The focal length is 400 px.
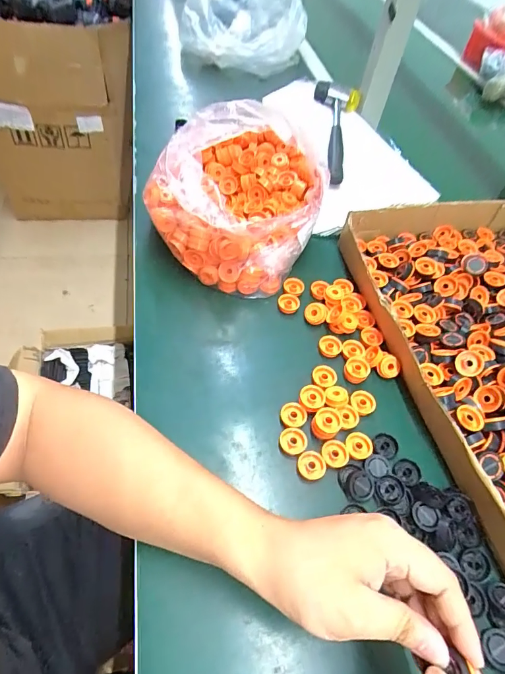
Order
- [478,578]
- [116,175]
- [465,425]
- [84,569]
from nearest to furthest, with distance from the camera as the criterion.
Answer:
[478,578] < [465,425] < [84,569] < [116,175]

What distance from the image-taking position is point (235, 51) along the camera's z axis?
0.85m

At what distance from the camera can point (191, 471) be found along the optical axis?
300 mm

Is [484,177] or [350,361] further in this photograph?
[484,177]

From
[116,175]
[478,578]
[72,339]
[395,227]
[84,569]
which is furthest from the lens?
[116,175]

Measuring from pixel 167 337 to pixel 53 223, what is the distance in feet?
4.66

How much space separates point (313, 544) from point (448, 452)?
0.20 meters

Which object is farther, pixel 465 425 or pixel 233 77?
pixel 233 77

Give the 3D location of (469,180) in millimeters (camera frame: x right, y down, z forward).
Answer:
(515, -371, 954)

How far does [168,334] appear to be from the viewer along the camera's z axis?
47.4cm

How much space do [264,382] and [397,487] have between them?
6.37 inches

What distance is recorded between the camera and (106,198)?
1663mm

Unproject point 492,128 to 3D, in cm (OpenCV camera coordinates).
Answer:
(56.9, -49.4, 95.2)

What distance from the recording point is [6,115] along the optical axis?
139.0cm

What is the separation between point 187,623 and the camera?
0.992ft

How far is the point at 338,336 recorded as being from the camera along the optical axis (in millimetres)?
472

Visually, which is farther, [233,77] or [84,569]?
[233,77]

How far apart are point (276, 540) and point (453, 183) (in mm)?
987

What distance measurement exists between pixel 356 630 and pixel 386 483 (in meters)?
0.16

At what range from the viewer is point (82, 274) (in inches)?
61.56

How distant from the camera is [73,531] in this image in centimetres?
46.2

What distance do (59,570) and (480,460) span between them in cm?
43.5

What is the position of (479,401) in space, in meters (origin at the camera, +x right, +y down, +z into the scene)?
(0.225, 0.064, 0.398)
